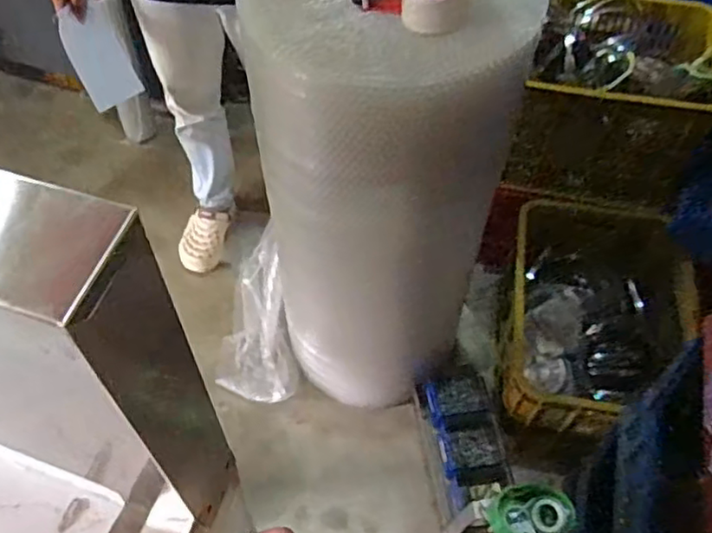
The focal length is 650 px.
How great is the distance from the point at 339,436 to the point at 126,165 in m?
1.160

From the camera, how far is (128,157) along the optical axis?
6.935 ft

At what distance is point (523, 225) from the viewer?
158.1cm

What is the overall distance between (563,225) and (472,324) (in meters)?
0.390

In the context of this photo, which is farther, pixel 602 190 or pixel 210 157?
pixel 210 157

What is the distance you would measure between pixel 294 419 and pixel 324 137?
3.073 ft

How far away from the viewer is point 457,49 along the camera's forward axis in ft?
2.745

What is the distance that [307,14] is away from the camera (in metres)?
0.842

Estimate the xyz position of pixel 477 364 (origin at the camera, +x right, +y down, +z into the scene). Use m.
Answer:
(0.297, 0.247, 1.655)

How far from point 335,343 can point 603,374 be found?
0.598m

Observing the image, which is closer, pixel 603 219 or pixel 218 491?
pixel 218 491

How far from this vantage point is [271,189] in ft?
3.729

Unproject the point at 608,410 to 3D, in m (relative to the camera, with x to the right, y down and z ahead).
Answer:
(0.469, 0.273, 1.270)

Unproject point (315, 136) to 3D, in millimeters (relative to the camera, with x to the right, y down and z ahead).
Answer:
(-60, -181, 905)

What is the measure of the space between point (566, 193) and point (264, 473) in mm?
1008

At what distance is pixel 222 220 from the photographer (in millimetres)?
1872

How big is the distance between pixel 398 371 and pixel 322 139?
762 millimetres

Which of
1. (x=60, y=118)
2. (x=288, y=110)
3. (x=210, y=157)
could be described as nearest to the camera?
(x=288, y=110)

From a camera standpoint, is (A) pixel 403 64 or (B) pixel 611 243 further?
(B) pixel 611 243

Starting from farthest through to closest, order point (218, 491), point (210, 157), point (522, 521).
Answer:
point (210, 157), point (522, 521), point (218, 491)

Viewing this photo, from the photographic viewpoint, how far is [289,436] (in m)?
1.627

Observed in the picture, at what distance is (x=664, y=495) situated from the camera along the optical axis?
100.2 cm

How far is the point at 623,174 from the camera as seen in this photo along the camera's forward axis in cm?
155.0
